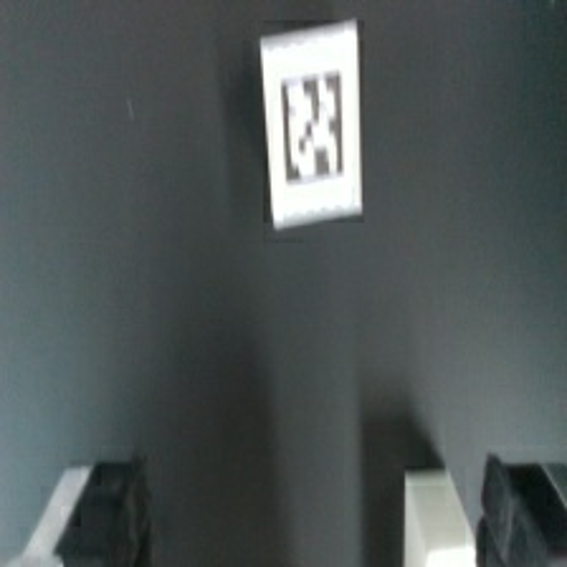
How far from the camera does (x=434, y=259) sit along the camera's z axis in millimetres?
174

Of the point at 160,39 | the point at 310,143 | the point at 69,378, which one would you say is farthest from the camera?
the point at 69,378

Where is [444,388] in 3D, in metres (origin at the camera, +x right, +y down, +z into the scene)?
(0.072, 0.028, 0.185)

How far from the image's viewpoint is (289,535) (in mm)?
196

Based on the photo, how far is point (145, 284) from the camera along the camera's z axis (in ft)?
0.566

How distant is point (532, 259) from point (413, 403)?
0.062m

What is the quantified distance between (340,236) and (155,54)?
0.279ft

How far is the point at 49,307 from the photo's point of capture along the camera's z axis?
0.173 metres

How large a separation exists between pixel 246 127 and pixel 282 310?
47 mm

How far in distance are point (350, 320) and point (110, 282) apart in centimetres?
10.5

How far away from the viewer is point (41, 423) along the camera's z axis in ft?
0.597

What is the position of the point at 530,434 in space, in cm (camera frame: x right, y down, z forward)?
(11.5, 4.1, 19.0)

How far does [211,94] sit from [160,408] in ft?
0.271

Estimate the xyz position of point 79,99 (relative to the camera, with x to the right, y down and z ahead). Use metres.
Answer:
(-0.082, -0.040, 0.159)

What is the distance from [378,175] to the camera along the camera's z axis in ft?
0.549

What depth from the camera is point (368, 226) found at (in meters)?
0.171

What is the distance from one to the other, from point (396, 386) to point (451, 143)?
2.54 inches

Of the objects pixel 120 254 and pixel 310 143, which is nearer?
pixel 310 143

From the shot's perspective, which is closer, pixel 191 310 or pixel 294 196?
pixel 294 196

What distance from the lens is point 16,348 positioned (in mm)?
175

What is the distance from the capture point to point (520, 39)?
0.524 feet

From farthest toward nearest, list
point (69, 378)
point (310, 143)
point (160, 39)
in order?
point (69, 378)
point (160, 39)
point (310, 143)

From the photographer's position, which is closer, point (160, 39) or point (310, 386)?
point (160, 39)
